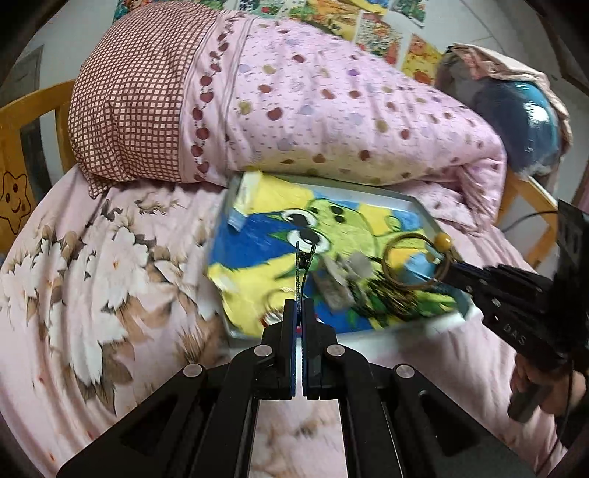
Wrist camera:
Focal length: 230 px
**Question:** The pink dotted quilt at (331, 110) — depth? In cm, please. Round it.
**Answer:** 26 cm

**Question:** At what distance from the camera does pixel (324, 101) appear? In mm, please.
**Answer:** 255 mm

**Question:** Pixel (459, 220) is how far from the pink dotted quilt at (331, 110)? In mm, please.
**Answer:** 380 mm

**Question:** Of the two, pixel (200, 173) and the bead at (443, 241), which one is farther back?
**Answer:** Pixel (200, 173)

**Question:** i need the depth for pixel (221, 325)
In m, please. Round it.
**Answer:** 0.19 m

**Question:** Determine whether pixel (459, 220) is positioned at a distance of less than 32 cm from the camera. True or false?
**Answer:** False

